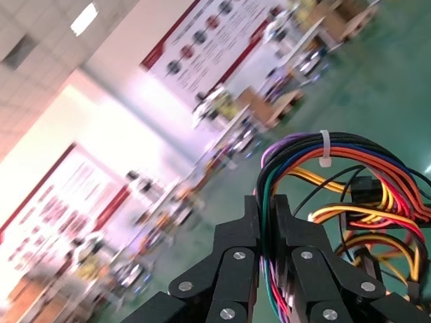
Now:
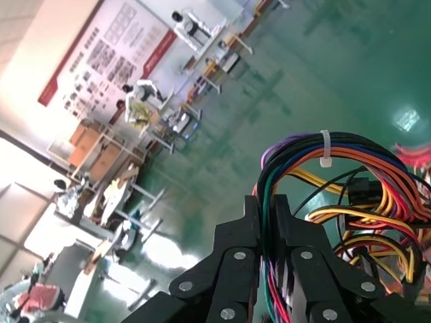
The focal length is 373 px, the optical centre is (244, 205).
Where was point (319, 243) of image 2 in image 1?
on the gripper
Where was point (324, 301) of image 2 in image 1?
on the gripper
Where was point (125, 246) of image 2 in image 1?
out of view
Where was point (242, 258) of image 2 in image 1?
on the gripper
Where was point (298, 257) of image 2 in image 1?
on the gripper
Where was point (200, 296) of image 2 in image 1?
on the gripper
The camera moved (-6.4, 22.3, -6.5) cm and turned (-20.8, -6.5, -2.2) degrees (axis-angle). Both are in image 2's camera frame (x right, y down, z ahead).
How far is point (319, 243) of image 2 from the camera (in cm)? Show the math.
Same point in image 1: it moves with the camera, so can't triangulate
Depth by eye ≈ 13.2 cm
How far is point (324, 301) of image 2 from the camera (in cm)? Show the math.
Same point in image 1: it moves with the camera, so can't triangulate
Depth by eye ≈ 9.9 cm
